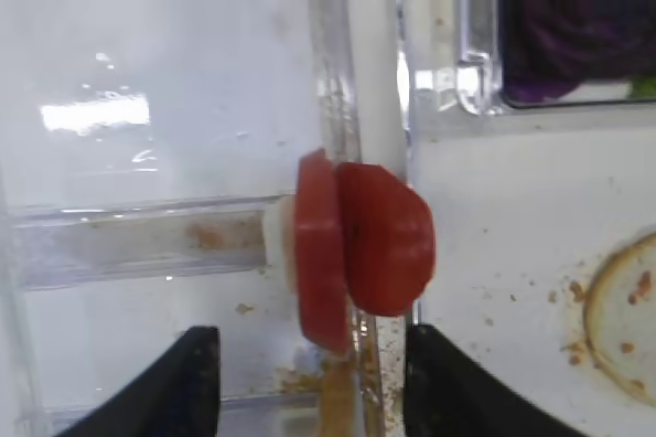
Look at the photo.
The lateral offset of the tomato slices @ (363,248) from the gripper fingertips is 0.8 in right.
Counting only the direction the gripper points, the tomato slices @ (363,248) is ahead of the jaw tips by 3.3 in.
